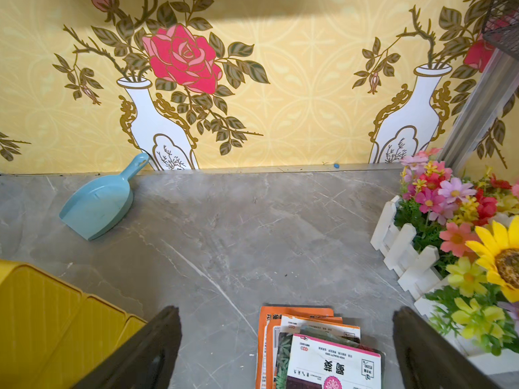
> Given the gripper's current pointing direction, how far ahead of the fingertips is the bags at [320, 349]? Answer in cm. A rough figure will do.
12
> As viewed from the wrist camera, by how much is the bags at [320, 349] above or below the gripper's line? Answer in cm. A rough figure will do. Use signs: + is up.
-22
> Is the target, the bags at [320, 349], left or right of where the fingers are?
right
